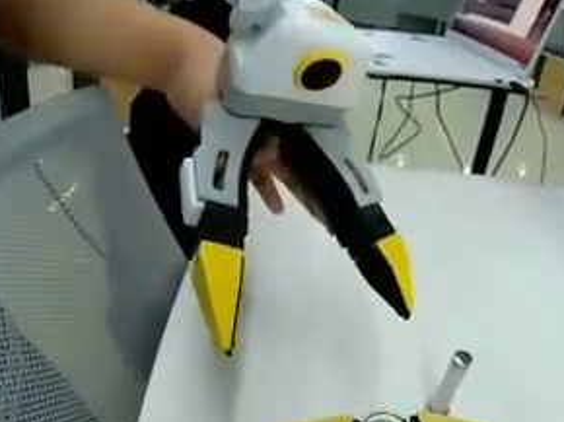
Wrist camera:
Operator: Does the camera see point column 417, row 207 from a shorter distance than point column 279, row 397? Yes or no?
Robot: no
Operator: Is point column 514, row 166 more remote from the camera than point column 510, row 230? Yes or no?
Robot: yes
Operator: I'm trying to figure out if point column 432, row 333 or point column 288, row 228 is closer to the camera. Which?
Robot: point column 432, row 333
Operator: What is the depth value of point column 209, row 195, in m?
Robot: 0.196 metres
Operator: Using depth, how far is point column 279, row 397 from point column 209, row 195, in m?
Robot: 0.140 metres
Operator: How far is point column 510, row 230 from point column 432, row 333, in m?
Robot: 0.220 metres
Operator: Measure how far point column 288, row 228 and point column 417, row 207 are from each other. [m]
Robot: 0.163 metres
